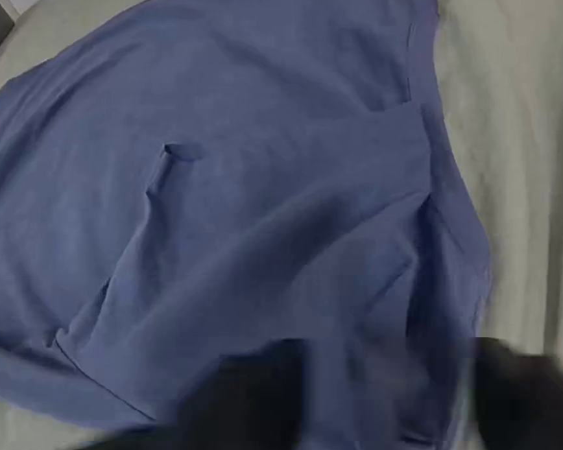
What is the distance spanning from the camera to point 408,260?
0.18 m

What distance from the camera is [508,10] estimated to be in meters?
0.20

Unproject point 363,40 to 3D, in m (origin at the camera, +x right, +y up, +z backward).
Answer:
(0.057, 0.141, -0.252)

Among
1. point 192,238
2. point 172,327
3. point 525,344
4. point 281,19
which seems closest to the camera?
point 525,344

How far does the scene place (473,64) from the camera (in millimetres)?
193

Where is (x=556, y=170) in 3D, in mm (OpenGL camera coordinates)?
(136, 26, -146)

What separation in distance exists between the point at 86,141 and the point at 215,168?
0.20 metres

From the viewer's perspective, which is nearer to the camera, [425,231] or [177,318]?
[425,231]

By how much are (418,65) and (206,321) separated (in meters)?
0.21

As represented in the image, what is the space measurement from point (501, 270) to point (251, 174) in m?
0.17

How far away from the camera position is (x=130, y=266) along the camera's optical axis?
0.833 feet

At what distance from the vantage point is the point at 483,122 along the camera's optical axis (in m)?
0.17

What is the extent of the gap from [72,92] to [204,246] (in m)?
0.35

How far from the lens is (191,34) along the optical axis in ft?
1.18

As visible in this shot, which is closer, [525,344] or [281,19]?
[525,344]

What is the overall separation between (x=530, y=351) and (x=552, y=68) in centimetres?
17.3

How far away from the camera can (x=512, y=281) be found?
0.14m

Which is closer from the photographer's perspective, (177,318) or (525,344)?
(525,344)

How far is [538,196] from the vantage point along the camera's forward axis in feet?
0.48

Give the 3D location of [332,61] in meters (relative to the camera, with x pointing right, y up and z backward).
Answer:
(0.034, 0.124, -0.260)

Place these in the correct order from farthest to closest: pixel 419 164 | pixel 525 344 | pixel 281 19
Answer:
pixel 281 19 → pixel 419 164 → pixel 525 344

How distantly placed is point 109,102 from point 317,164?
0.904 ft

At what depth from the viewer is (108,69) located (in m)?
0.41
